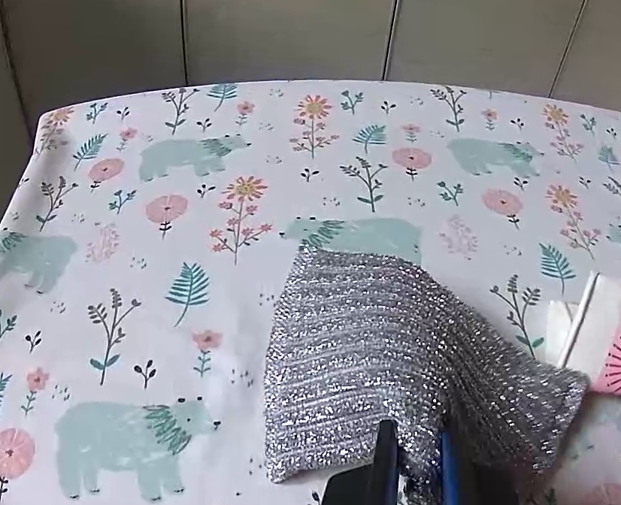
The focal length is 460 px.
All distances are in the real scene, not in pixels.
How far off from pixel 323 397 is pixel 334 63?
0.857m

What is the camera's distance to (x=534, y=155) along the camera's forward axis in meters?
0.273

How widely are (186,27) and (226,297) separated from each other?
780mm

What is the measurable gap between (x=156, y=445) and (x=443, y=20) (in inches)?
35.59

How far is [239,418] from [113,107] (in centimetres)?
23.4

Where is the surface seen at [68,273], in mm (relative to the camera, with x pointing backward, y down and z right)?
(-202, 6, -118)

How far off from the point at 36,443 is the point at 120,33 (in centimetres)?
84.7

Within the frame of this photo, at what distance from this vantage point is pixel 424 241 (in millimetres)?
215

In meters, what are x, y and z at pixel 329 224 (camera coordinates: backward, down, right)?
(-0.222, -0.013, 0.009)

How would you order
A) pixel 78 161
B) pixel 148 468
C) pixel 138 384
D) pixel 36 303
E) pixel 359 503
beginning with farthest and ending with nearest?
1. pixel 78 161
2. pixel 36 303
3. pixel 138 384
4. pixel 148 468
5. pixel 359 503

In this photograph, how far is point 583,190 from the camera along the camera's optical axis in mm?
252

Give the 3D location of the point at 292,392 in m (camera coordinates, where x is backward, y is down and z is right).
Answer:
(-0.143, 0.044, -0.007)

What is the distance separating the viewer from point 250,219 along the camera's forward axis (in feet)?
0.735

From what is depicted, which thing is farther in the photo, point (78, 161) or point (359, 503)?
point (78, 161)

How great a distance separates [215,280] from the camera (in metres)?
0.199

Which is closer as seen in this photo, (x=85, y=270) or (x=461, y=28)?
(x=85, y=270)

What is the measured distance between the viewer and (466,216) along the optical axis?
229 millimetres

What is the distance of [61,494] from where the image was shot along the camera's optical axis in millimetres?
133

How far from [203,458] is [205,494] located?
1.3 cm

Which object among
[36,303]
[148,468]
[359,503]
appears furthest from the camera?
[36,303]

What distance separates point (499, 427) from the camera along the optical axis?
0.127 metres

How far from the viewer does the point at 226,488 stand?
138mm

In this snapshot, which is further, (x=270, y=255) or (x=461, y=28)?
(x=461, y=28)
